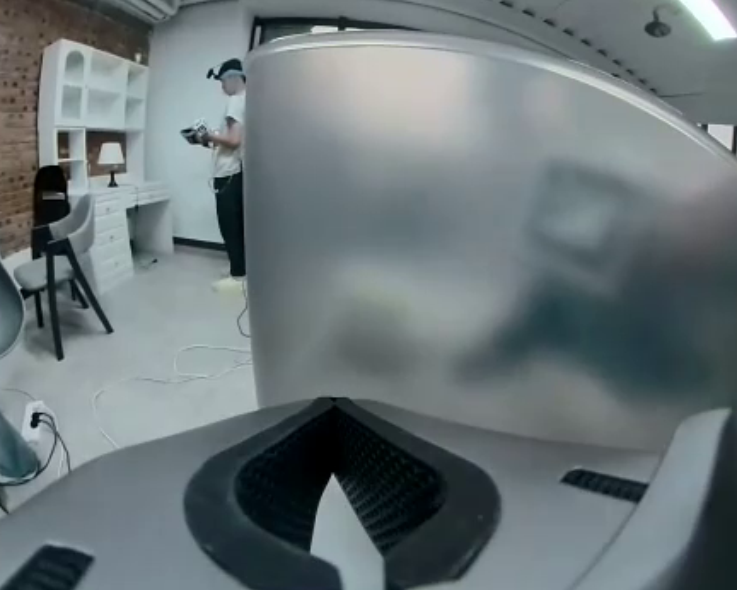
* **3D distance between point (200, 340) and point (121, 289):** 0.97 meters.
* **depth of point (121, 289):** 1.44 meters.
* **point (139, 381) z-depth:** 0.91 meters.
